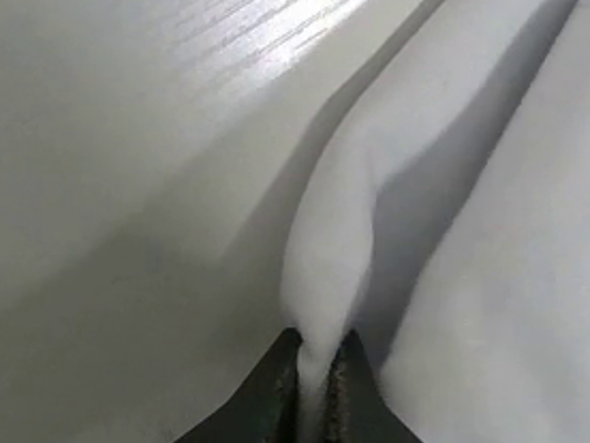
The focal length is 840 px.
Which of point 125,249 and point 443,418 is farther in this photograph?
point 443,418

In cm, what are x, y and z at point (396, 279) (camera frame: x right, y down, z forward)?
(1.9, 1.1, 15.7)

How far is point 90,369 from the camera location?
133 mm

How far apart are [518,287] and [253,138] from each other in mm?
58

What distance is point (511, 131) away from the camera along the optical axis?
156 millimetres

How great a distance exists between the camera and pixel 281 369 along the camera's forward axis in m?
0.12

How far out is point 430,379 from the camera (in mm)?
149

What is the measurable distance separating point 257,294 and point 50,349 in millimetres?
37

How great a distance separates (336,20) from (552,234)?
0.192ft

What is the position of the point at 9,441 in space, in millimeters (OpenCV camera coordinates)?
(-43, 34, 129)

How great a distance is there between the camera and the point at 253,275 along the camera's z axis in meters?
0.15

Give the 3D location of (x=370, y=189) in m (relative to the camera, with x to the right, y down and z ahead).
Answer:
(0.013, -0.005, 0.146)

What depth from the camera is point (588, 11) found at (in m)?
0.16

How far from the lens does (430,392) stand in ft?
0.49

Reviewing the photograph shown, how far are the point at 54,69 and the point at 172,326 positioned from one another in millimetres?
47

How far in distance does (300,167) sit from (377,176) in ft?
0.04

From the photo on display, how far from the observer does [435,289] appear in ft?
0.50

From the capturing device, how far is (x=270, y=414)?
0.336 feet

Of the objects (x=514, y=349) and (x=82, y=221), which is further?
(x=514, y=349)
